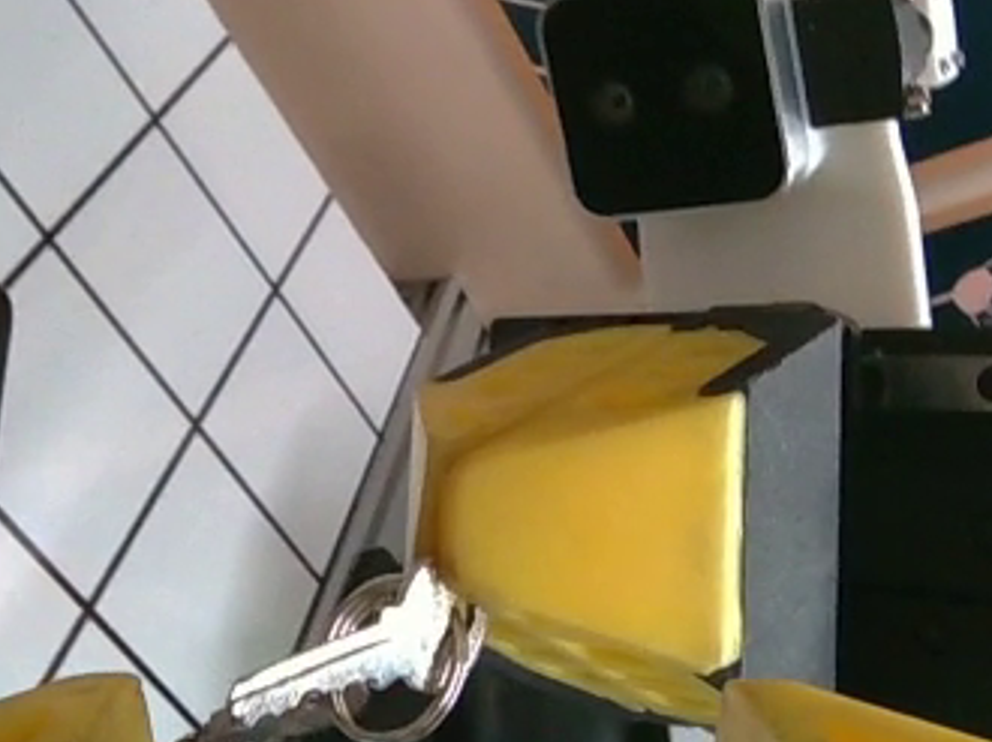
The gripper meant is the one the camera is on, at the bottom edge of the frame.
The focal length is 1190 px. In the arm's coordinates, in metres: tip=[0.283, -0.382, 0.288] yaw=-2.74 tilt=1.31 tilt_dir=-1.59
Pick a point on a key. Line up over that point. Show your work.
Key: pixel (338, 671)
Spot straight below the gripper: left of the picture
Offset right in the picture ≈ 0.027 m
Offset up in the picture ≈ 0.017 m
Picture right, in the arm's axes = (cos(yaw), sin(yaw)) = (cos(-2.74), sin(-2.74)) = (-0.920, -0.391)
Picture up, in the arm's axes = (-sin(yaw), cos(yaw)) = (0.391, -0.920)
Move = offset right × picture right + offset up × picture up = 0.027 × (-0.920, -0.391) + 0.017 × (0.391, -0.920) = (-0.018, -0.026) m
Target = tip + move = (0.283, -0.382) + (-0.018, -0.026) = (0.265, -0.408) m
Length of the move = √((-0.018)² + (-0.026)²) = 0.032 m
Lined up already (within 0.02 m)? 0.032 ≥ 0.02, so no
